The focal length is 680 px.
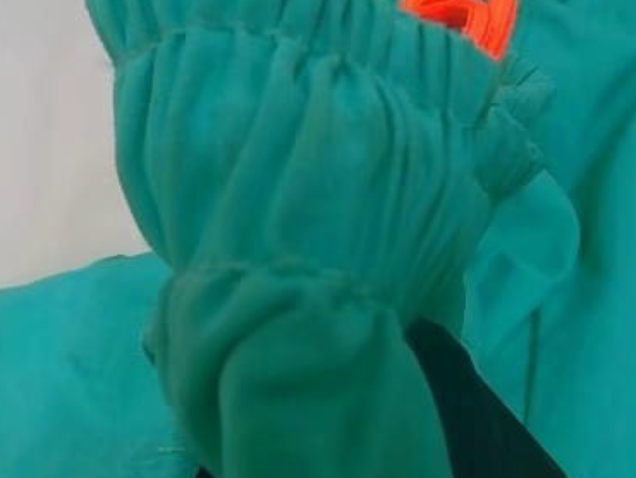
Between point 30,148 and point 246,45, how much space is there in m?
0.207

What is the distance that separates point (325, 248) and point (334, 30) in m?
0.023

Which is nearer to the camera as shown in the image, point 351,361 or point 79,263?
point 351,361

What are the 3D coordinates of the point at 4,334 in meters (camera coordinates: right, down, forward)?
(-0.083, 0.025, 0.175)

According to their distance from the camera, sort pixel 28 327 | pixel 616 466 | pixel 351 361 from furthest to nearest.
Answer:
pixel 28 327, pixel 616 466, pixel 351 361

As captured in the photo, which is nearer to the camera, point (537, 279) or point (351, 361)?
point (351, 361)

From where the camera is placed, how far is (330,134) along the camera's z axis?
6.6cm

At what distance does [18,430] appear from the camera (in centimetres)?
16.1

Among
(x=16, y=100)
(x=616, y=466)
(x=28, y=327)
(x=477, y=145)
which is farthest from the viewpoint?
(x=16, y=100)

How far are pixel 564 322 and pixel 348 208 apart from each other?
3.35 inches

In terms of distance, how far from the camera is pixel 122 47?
0.234 feet

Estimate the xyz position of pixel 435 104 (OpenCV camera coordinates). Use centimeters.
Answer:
(1.3, -1.5, 7.5)

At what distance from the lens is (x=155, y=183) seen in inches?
2.61

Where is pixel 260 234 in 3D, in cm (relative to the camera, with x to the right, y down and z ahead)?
(-0.5, 0.0, 6.3)

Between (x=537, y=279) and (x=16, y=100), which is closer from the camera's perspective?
(x=537, y=279)

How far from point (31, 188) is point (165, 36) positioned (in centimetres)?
18.9

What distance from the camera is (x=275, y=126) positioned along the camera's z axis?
6.5cm

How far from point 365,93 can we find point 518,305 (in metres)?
0.078

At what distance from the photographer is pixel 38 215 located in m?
0.229

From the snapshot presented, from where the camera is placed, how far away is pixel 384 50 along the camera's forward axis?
73 millimetres

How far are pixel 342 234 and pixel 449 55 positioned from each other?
0.026 meters

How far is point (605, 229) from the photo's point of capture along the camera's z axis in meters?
0.141

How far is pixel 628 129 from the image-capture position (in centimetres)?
15.0
